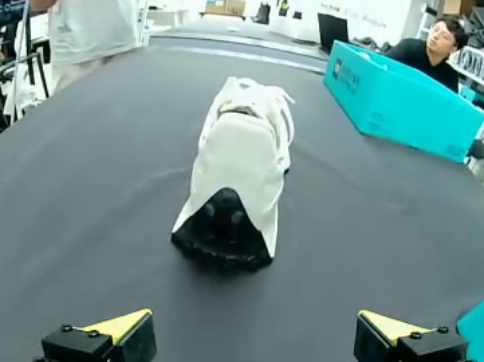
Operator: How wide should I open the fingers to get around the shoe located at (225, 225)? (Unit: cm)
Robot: Best guess: 6.5 cm.
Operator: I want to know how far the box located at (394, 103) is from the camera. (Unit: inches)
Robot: Maybe 18.2 in.
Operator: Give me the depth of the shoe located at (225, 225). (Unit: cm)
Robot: It's 20.0 cm away.
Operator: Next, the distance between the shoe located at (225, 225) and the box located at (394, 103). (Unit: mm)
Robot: About 446 mm, straight-line.
